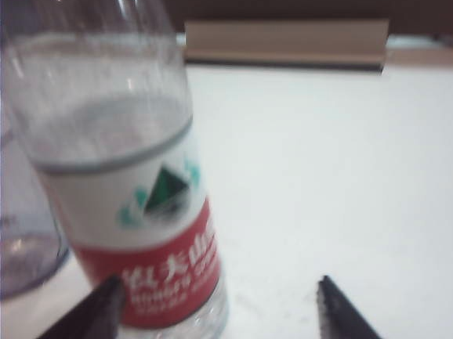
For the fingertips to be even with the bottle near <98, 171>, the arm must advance 3.2 cm.
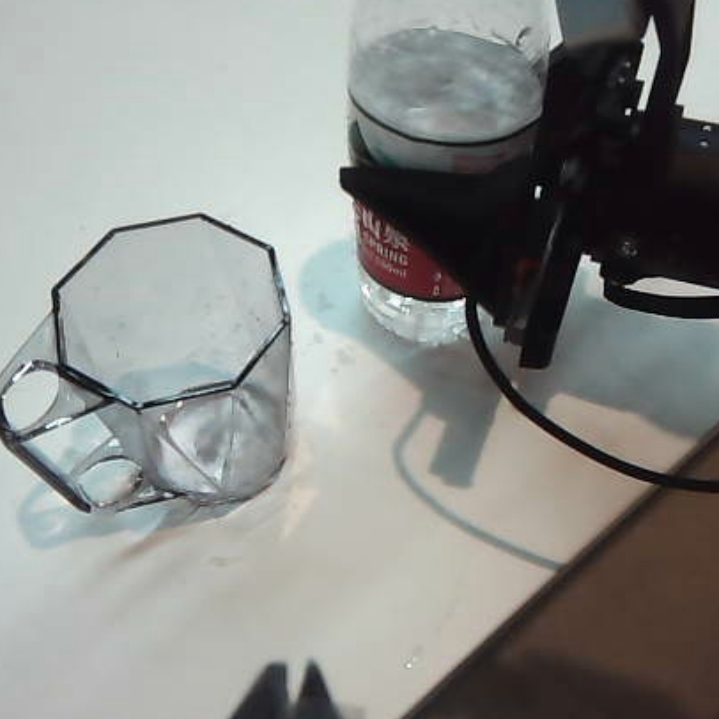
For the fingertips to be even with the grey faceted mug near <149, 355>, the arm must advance 24.5 cm.
